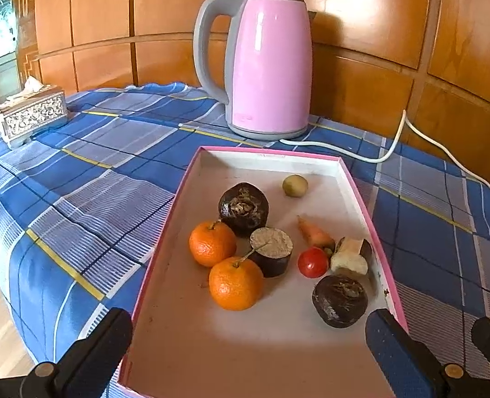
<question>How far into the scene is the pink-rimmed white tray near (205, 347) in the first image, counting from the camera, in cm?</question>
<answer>~17.5 centimeters</answer>
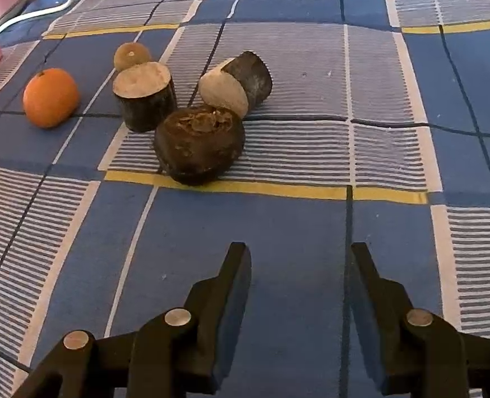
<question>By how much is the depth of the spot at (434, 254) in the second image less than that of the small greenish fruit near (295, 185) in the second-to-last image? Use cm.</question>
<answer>19.0 centimeters</answer>
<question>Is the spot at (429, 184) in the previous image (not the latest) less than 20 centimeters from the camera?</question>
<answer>no</answer>
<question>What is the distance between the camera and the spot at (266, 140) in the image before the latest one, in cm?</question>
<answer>~45.1 centimeters</answer>
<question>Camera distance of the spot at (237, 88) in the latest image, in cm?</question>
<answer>~16.7 centimeters</answer>
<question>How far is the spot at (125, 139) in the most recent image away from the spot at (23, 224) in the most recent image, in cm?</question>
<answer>~8.0 centimeters</answer>
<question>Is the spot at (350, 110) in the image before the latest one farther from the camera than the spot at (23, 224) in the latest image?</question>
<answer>yes</answer>
